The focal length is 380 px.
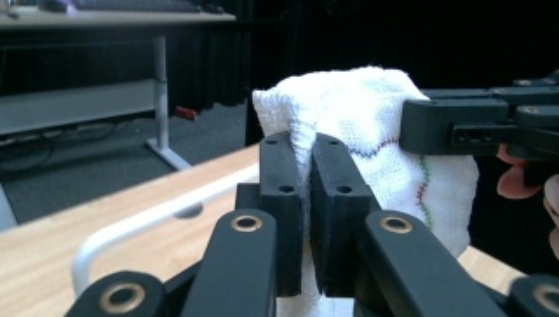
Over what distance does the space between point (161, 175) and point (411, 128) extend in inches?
67.68

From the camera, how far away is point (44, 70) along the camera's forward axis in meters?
1.690

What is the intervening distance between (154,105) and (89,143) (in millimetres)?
425

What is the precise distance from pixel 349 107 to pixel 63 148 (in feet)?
6.695

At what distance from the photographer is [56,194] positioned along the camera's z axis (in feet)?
5.025

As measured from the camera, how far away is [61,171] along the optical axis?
1682mm

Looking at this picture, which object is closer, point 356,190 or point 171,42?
point 356,190

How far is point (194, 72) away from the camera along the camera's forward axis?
2368 millimetres

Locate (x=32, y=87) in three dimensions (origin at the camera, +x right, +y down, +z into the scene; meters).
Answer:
(-1.144, -0.325, 1.674)

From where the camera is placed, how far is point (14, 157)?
1739 mm

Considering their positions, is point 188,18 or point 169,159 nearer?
point 188,18

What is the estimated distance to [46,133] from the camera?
1934 millimetres

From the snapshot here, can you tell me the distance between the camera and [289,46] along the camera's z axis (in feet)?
4.892

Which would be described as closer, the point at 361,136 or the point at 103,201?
the point at 361,136

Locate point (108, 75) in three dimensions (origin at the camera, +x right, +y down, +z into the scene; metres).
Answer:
(-0.898, -0.435, 1.927)

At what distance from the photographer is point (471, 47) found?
113.5 cm

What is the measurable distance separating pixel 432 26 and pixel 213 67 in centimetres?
156.3

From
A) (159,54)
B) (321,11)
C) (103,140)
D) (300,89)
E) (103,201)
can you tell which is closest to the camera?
(300,89)

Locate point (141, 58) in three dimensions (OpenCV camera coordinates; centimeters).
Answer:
(-75.9, -55.2, 202.8)

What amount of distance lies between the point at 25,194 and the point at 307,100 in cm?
174.6

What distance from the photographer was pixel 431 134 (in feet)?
0.532

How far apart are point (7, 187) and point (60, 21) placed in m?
0.898

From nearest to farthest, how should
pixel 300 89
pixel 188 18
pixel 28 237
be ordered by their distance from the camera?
pixel 300 89 → pixel 28 237 → pixel 188 18
